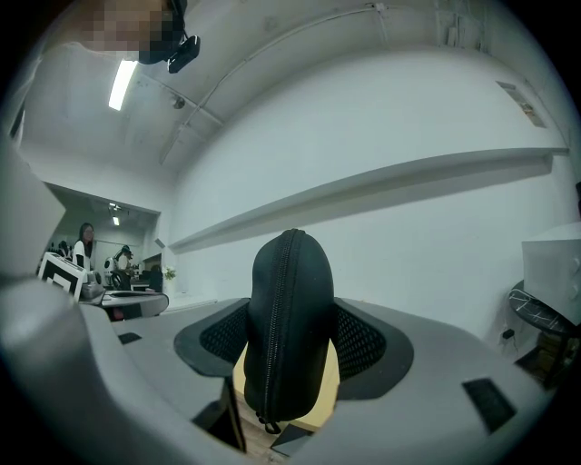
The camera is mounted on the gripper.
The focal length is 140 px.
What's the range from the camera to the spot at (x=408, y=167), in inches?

21.5 in

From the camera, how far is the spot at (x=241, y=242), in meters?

1.197 m

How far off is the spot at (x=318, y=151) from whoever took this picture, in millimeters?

762 mm

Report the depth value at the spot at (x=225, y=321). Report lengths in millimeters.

74 mm

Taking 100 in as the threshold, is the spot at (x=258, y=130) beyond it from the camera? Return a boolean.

False

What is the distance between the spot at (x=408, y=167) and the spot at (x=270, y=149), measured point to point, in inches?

36.6 in

